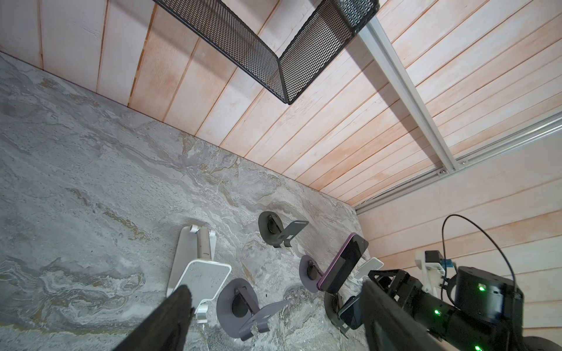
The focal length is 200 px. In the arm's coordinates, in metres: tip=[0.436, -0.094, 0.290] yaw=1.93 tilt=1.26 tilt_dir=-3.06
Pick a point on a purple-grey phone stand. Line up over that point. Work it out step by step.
Purple-grey phone stand: at (241, 313)
Where the gripper would land: (138, 336)
Offset right in the image ≈ 0.151 m
Offset up in the image ≈ 0.035 m
Image right, in the arm's axes = (cos(yaw), sin(yaw)) = (cos(1.93), sin(1.93)) = (-0.352, 0.936)
Image up, in the arm's axes = (-sin(yaw), cos(yaw)) = (-0.936, -0.352)
Move = offset right × image right + offset up × image up = 0.151 × (-0.352, 0.936) + 0.035 × (-0.936, -0.352) = (-0.086, 0.129) m
Target = tip + move = (0.436, -0.094) + (-0.086, 0.129) = (0.350, 0.035) m
Length of the move = √((-0.086)² + 0.129²) = 0.155 m
Lined up before moving (within 0.02 m)? 0.155 ≥ 0.02, so no
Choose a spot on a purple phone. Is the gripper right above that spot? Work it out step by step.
Purple phone: at (354, 247)
Where the gripper would land: (138, 336)
Offset right in the image ≈ 0.358 m
Offset up in the image ≈ 0.157 m
Image right, in the arm's axes = (cos(yaw), sin(yaw)) = (cos(1.93), sin(1.93)) = (-0.352, 0.936)
Image up, in the arm's axes = (-sin(yaw), cos(yaw)) = (-0.936, -0.352)
Move = offset right × image right + offset up × image up = 0.358 × (-0.352, 0.936) + 0.157 × (-0.936, -0.352) = (-0.273, 0.280) m
Target = tip + move = (0.436, -0.094) + (-0.273, 0.280) = (0.163, 0.186) m
Length of the move = √((-0.273)² + 0.280²) = 0.391 m
Lined up (within 0.02 m)? 0.391 ≥ 0.02, so no
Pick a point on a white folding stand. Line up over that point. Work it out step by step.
White folding stand: at (200, 273)
Where the gripper would land: (138, 336)
Offset right in the image ≈ 0.039 m
Offset up in the image ≈ 0.064 m
Image right, in the arm's axes = (cos(yaw), sin(yaw)) = (cos(1.93), sin(1.93)) = (-0.352, 0.936)
Image up, in the arm's axes = (-sin(yaw), cos(yaw)) = (-0.936, -0.352)
Move = offset right × image right + offset up × image up = 0.039 × (-0.352, 0.936) + 0.064 × (-0.936, -0.352) = (-0.074, 0.014) m
Target = tip + move = (0.436, -0.094) + (-0.074, 0.014) = (0.362, -0.080) m
Length of the move = √((-0.074)² + 0.014²) = 0.075 m
Lined up before moving (within 0.02 m)? 0.075 ≥ 0.02, so no
